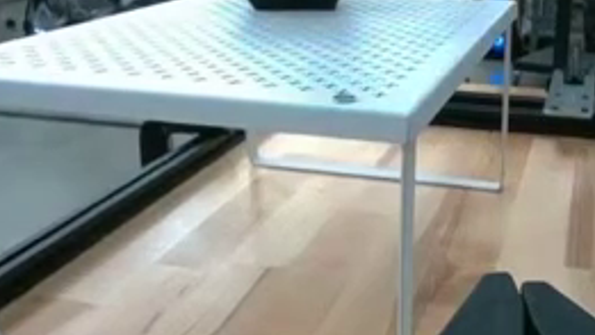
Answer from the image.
- How far would I have to move to get from the spot at pixel (258,83) to the spot at pixel (507,315) in a straight line (centimeters)? Roughly is fine.
= 25
- what depth is the spot at pixel (62,74) at
Measure in centimeters. Roughly is fine.
= 36
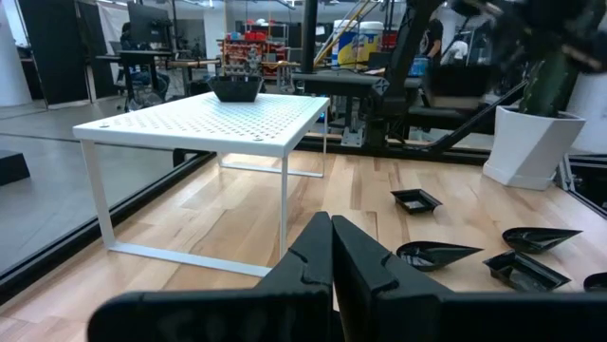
- How far would I have to move to get from the spot at pixel (476,125) to the spot at pixel (556,108) in a straight line (centimeters)? Roughly is fine.
= 18
- what depth is the spot at pixel (54,98) at
Measure in centimeters. Roughly is fine.
= 294
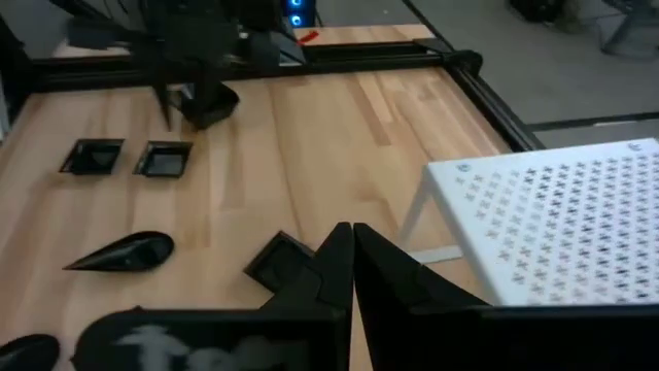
- How far would I have to move to get from the spot at pixel (565,114) to the spot at pixel (638,141) in a straight line (centimeters)? Roughly is fine.
= 214
- what depth is the spot at pixel (638,141) at
Measure in centimeters. Roughly is fine.
= 30
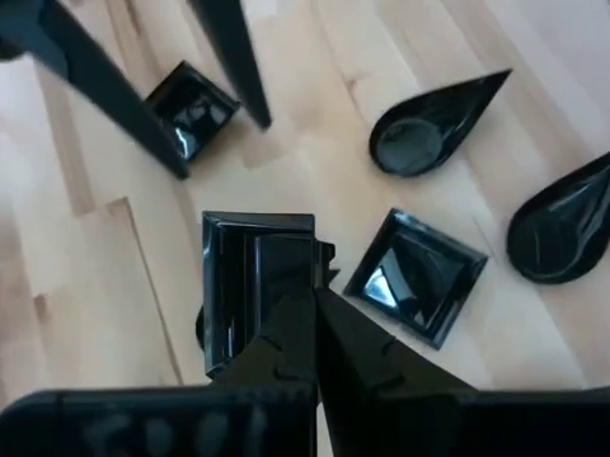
- How far would I have to move to get from the spot at pixel (174,283) to the spot at pixel (583,372) in a straight line (centimeters)? Roughly is fine.
= 25
- what depth is the spot at pixel (174,283) at
Measure in centimeters. Roughly is fine.
= 27
